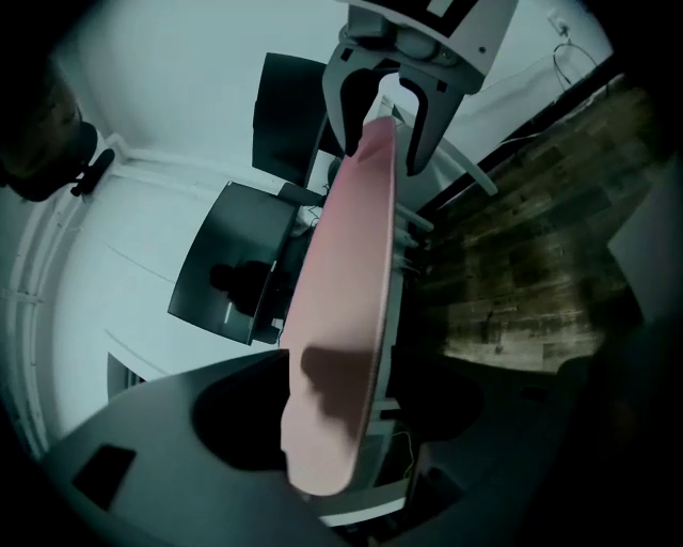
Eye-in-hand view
Question: Is pixel <475, 227> less than 570 mm from the camera?
(a) No (b) Yes
Answer: a

Question: Depth estimate for pixel <419, 157>, please.
(a) 209 mm (b) 119 mm (c) 38 mm (d) 67 mm
Answer: b

Question: What depth does the camera see pixel <485, 339> at?
(a) 566 mm (b) 296 mm
Answer: a

Question: Between pixel <485, 339> and pixel <419, 157>, what's the distance?
(a) 842 mm (b) 411 mm
Answer: a

Question: Is it pixel <401, 281> or pixel <212, 243> that's farther from the camera?
(a) pixel <212, 243> (b) pixel <401, 281>
Answer: b

Question: Let me know the depth of pixel <463, 256>.
(a) 784 mm (b) 365 mm
Answer: a

Question: Compute the depth of pixel <240, 182> in camera coordinates.
(a) 817 mm (b) 1151 mm (c) 580 mm
Answer: a

